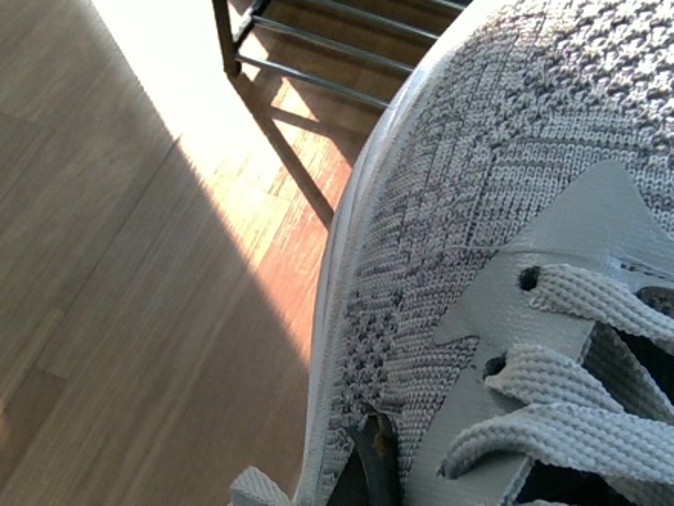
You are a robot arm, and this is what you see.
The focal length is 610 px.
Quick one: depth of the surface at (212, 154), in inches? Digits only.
26.2
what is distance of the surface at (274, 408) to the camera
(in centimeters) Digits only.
54.4
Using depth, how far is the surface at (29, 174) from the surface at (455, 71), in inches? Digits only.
26.7
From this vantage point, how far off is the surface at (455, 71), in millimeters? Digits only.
120
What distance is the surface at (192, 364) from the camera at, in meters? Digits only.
0.561
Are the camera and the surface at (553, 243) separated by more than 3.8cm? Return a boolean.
True
